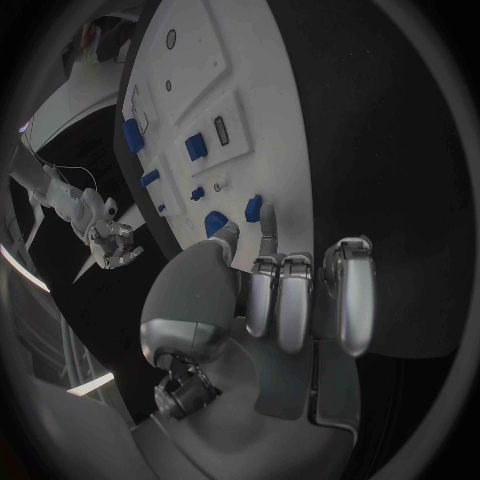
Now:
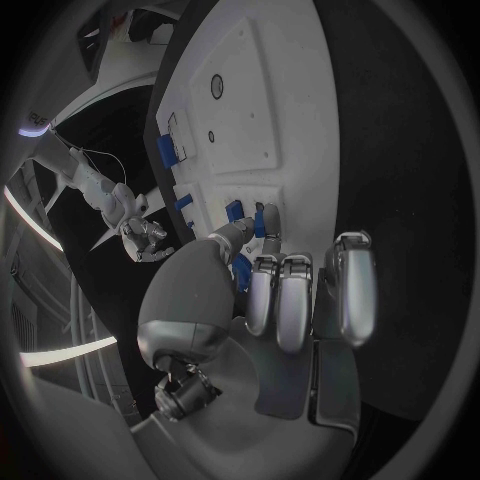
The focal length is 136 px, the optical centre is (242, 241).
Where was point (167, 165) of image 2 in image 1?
[132, 148]
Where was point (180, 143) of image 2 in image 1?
[142, 112]
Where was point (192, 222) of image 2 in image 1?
[163, 205]
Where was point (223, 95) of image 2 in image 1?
[176, 41]
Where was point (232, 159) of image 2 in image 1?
[187, 92]
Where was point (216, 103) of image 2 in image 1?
[171, 52]
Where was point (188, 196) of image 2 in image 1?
[154, 172]
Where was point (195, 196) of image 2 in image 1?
[161, 168]
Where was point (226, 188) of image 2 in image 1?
[186, 129]
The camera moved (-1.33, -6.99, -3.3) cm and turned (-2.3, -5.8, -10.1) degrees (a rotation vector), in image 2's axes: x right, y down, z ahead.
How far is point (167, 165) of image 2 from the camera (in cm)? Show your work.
Match in image 1: (132, 148)
Lens distortion: too large to triangulate
Depth: about 25.6 cm
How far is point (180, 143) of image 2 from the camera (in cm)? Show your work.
Match in image 1: (142, 112)
Lens distortion: too large to triangulate
Depth: about 19.0 cm
